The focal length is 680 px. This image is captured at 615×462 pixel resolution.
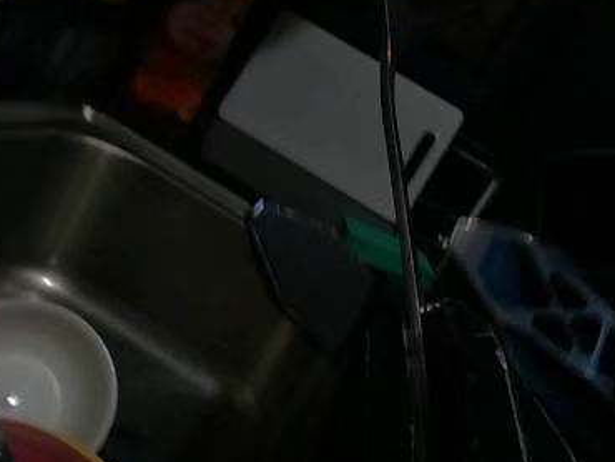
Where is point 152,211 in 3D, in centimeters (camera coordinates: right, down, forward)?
(-16.0, -2.1, 70.0)

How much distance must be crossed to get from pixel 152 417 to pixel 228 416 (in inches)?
3.02

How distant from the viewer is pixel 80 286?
712 mm

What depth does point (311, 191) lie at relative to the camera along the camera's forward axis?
815mm

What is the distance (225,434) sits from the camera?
0.660 meters

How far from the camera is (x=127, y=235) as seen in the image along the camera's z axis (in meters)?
0.705

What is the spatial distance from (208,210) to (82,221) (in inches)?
5.00

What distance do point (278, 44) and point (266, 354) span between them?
41.5 cm

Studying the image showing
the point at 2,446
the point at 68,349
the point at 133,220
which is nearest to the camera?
the point at 2,446

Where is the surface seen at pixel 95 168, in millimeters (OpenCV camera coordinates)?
(-213, -64, 684)

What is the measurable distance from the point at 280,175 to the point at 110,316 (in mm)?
253

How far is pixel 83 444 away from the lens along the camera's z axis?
0.551m

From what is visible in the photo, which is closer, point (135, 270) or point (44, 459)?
point (44, 459)

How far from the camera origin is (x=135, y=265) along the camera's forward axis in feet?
2.335

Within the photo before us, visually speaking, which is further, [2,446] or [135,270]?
[135,270]

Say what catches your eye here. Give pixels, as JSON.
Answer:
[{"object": "held fork", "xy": [398, 175]}]

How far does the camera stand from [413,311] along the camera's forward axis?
0.095 metres

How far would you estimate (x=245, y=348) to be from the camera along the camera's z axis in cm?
71.4
